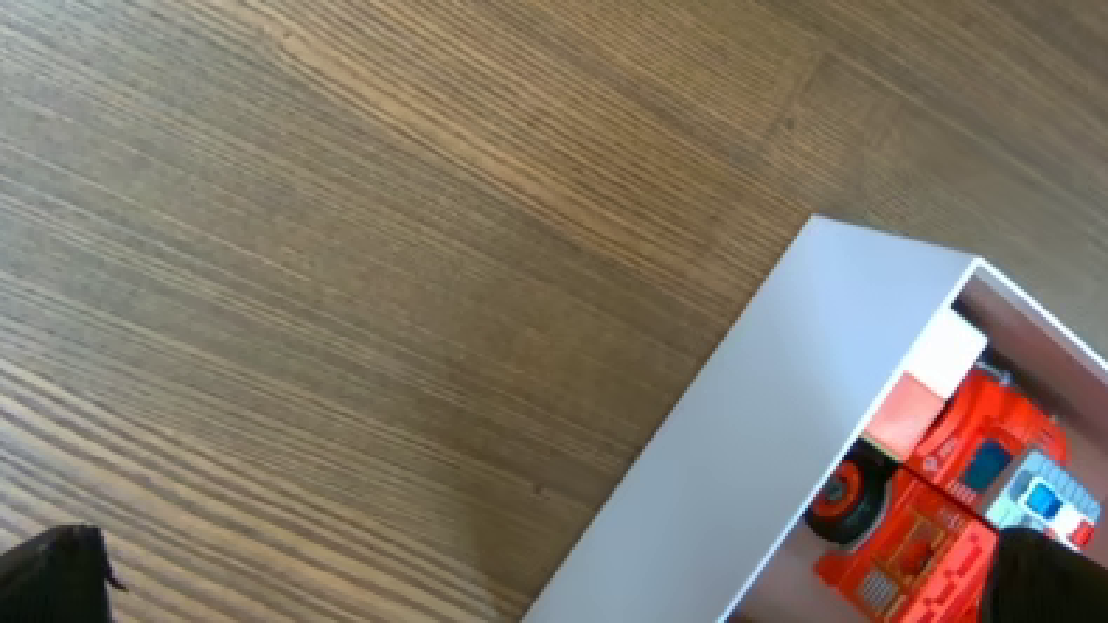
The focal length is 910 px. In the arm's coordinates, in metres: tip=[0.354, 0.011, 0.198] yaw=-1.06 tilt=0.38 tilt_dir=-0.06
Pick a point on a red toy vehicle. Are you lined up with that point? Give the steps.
Red toy vehicle: at (915, 509)
Going straight down, the gripper lands at: (414, 263)
Gap right in the image ~ 0.161 m
Gap up in the image ~ -0.080 m
Image right, in the arm's axes = (cos(yaw), sin(yaw)) = (cos(-1.06), sin(-1.06)) = (0.489, -0.872)
Image up, in the arm's axes = (-sin(yaw), cos(yaw)) = (0.872, 0.489)
Move = gap right * image right + gap up * image up = 0.161 * (0.489, -0.872) + (-0.080) * (0.872, 0.489) = (0.009, -0.180) m
New position = tip + move = (0.354, 0.011) + (0.009, -0.180) = (0.363, -0.169) m
Distance to move = sqrt(0.009**2 + (-0.180)**2) = 0.180 m
Lined up (within 0.02 m)? 0.180 >= 0.02, so no
